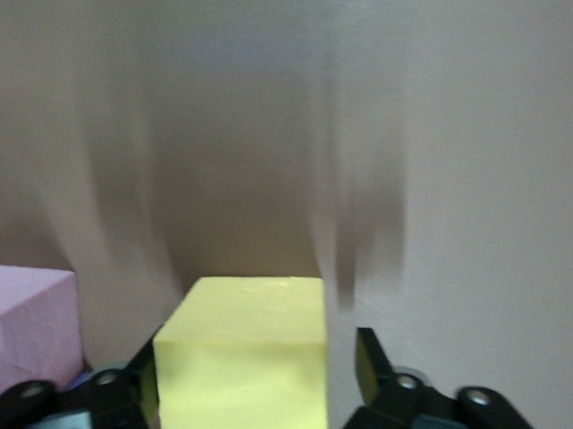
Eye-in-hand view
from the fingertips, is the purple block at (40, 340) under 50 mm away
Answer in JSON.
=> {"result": false}
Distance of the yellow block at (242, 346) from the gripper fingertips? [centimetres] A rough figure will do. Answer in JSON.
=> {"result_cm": 5}
